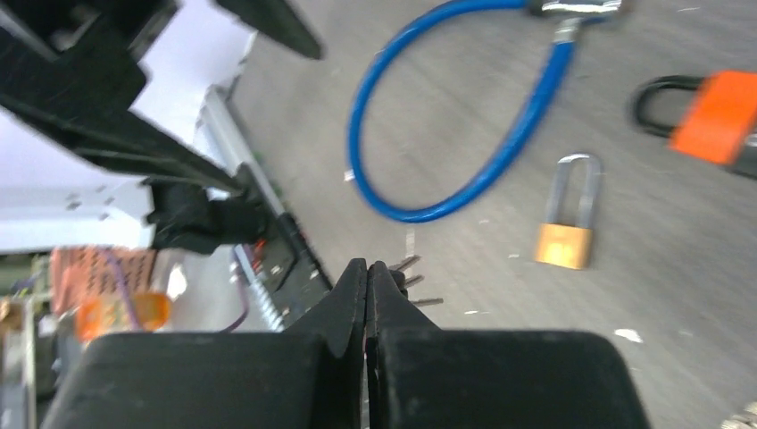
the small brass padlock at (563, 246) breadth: 2.7 cm
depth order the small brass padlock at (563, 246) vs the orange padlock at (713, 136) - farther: The small brass padlock
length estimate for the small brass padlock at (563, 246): 7.3 cm
